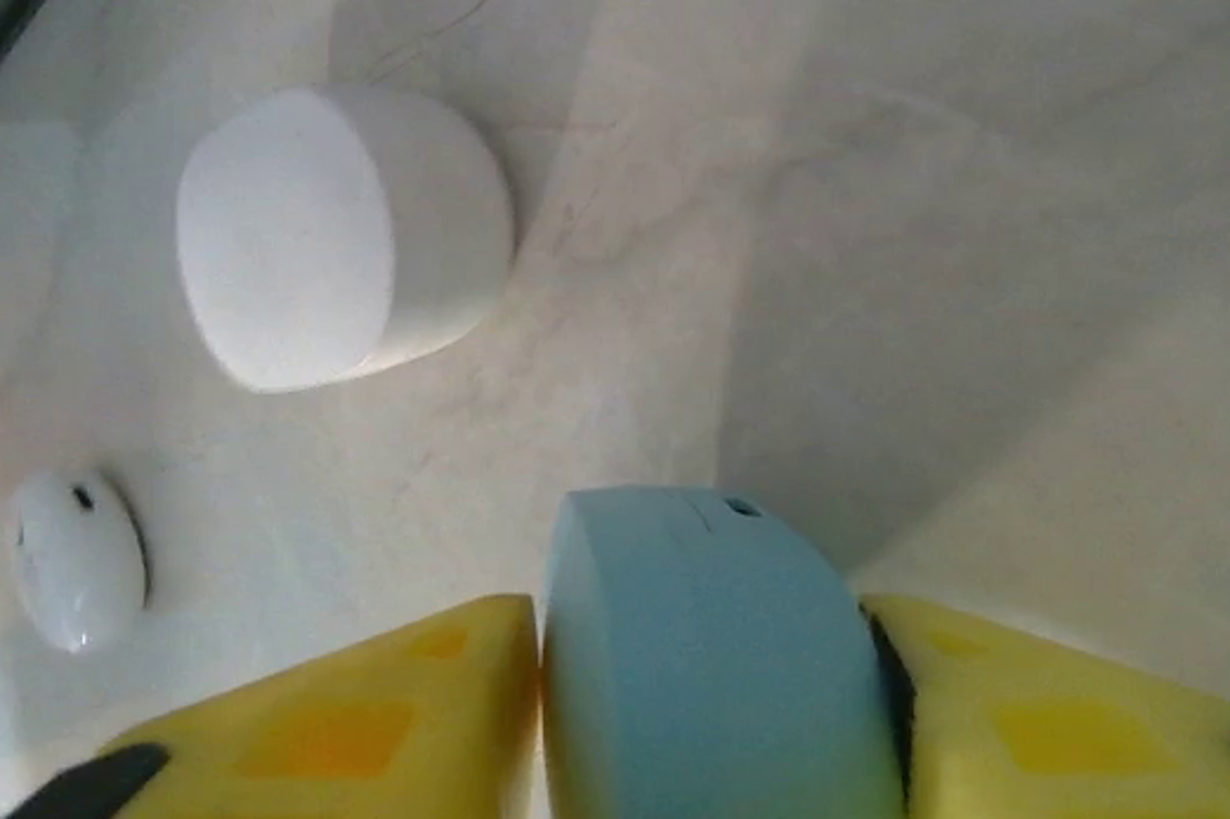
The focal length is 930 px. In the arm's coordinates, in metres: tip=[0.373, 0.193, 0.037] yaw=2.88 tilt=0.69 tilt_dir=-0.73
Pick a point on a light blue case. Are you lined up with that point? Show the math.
Light blue case: at (718, 713)
Where the gripper would land if it went straight down: (697, 643)
Error right in the picture ≈ 0.014 m
Error up in the picture ≈ 0.008 m (measured in the arm's xy plane; from this camera angle, the point appears below the landing spot)
Picture right, in the arm's axes = (cos(yaw), sin(yaw)) = (cos(2.88), sin(2.88)) = (-0.966, 0.259)
Picture up, in the arm's axes = (-sin(yaw), cos(yaw)) = (-0.259, -0.966)
Move = error right · picture right + error up · picture up = 0.014 · (-0.966, 0.259) + 0.008 · (-0.259, -0.966) = (-0.016, -0.004) m
Target = tip + move = (0.373, 0.193) + (-0.016, -0.004) = (0.357, 0.189) m
Distance to move = √((-0.016)² + (-0.004)²) = 0.016 m
Lined up (within 0.02 m)? 0.016 < 0.02, so yes
